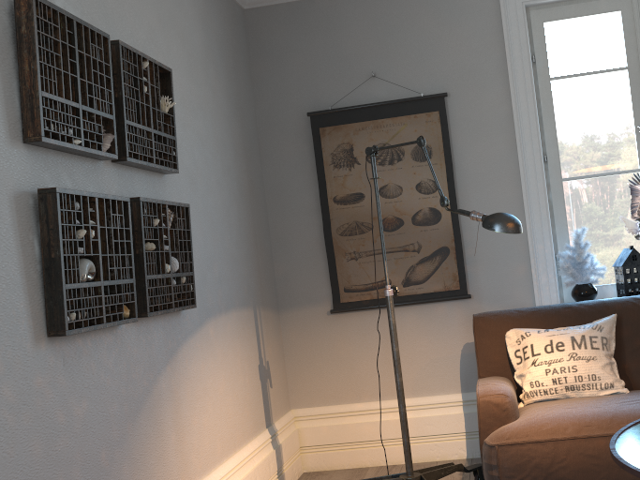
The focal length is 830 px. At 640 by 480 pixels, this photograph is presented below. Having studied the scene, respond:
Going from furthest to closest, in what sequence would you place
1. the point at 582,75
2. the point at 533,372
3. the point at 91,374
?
the point at 582,75, the point at 533,372, the point at 91,374

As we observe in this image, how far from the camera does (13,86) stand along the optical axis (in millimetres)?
2371

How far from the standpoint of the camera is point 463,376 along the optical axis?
4.54m

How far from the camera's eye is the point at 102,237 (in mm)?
2639

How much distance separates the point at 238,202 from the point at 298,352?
39.1 inches

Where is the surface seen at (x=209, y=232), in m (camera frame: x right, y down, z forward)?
(-0.49, -0.03, 3.78)

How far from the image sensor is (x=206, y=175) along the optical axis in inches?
151

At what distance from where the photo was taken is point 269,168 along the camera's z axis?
4.78 meters

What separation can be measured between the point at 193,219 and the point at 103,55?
0.99 meters

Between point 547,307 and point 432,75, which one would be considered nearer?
point 547,307

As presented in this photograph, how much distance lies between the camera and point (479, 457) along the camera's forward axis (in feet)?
14.7

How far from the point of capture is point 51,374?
2.36 metres

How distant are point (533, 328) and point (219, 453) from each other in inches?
60.9

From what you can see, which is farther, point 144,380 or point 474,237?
point 474,237

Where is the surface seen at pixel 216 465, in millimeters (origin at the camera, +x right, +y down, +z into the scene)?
(-430, 945, 3505)

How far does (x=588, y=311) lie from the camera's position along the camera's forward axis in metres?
3.83

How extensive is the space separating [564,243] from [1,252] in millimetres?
3125

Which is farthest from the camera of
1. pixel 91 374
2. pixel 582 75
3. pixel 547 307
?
pixel 582 75

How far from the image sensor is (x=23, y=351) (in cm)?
225

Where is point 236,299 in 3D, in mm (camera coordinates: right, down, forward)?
(-399, 287, 4036)

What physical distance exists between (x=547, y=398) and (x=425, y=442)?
3.64 ft

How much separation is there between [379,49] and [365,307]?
144 centimetres

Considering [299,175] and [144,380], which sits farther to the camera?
[299,175]
